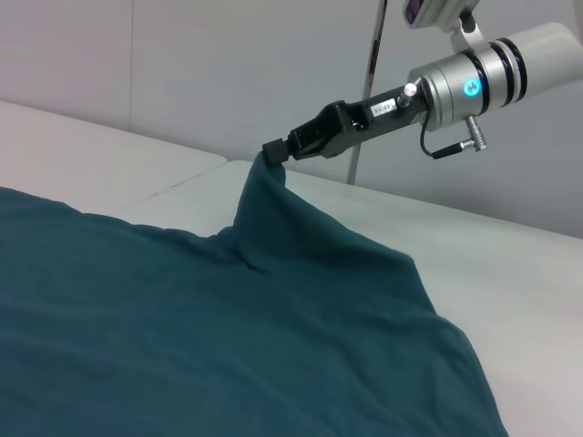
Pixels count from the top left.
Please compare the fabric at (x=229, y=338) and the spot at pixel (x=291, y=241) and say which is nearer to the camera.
the fabric at (x=229, y=338)
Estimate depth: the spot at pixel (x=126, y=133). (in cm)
92.0 centimetres
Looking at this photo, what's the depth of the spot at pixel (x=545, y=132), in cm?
70.7 centimetres
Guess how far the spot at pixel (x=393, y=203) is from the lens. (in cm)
76.2 centimetres
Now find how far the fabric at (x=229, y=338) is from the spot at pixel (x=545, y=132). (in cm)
51.4 centimetres
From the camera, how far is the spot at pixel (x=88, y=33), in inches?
35.5 inches
